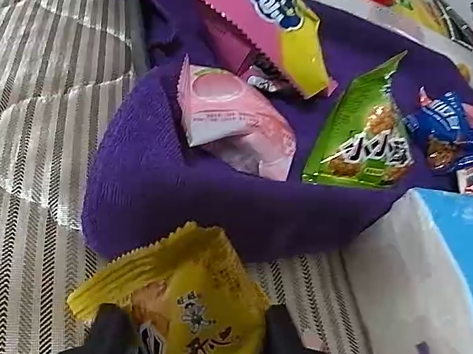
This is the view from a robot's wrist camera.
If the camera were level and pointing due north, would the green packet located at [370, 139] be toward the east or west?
East
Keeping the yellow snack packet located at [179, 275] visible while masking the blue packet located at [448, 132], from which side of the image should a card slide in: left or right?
Right
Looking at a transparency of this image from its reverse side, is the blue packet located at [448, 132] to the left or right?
Left
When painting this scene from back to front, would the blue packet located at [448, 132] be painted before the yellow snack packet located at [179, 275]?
Yes
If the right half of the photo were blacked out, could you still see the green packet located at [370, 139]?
No
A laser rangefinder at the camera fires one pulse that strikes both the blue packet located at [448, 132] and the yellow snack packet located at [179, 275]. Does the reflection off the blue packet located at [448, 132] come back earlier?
No
